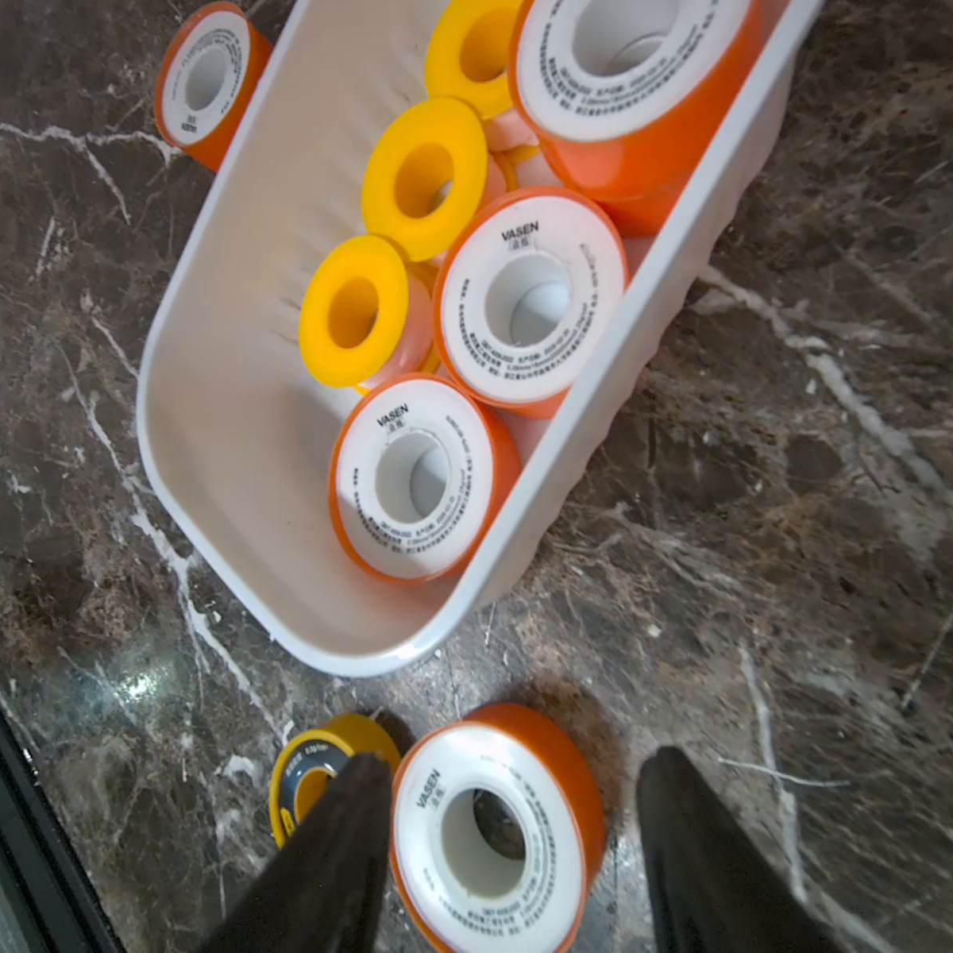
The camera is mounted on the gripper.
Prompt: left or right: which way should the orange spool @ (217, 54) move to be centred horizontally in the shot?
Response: right

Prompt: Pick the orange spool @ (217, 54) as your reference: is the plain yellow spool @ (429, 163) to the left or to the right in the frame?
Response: right

